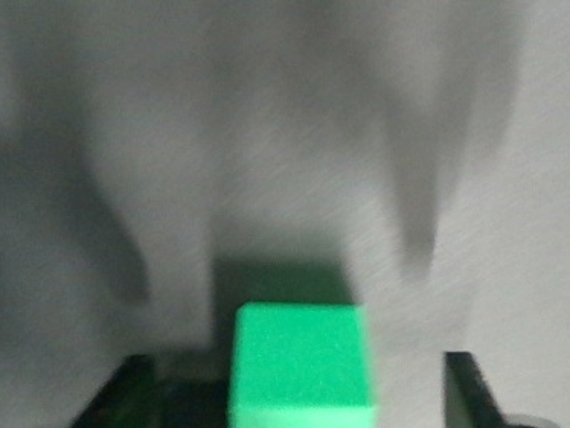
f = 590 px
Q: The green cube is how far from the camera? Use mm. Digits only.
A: 140
